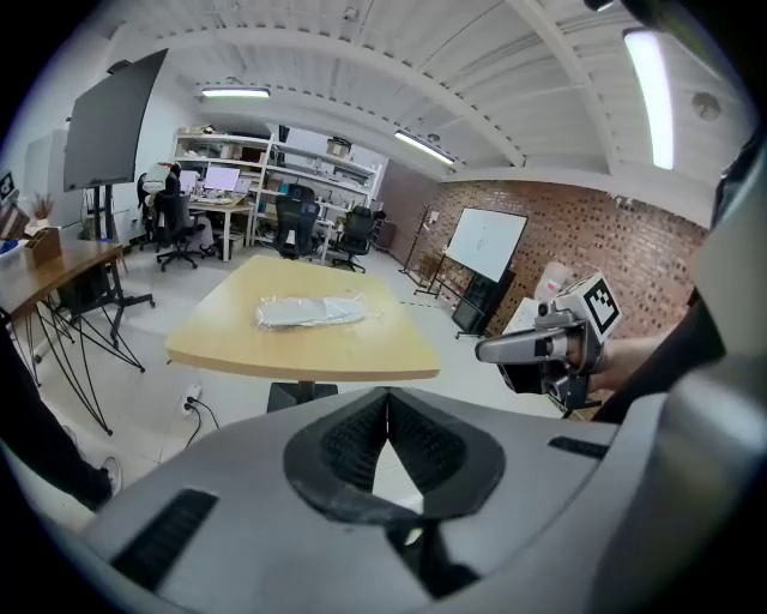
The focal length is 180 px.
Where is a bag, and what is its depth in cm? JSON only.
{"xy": [309, 313], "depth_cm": 40.1}
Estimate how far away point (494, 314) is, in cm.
242.3
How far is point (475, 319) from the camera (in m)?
2.279
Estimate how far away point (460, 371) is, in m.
1.600
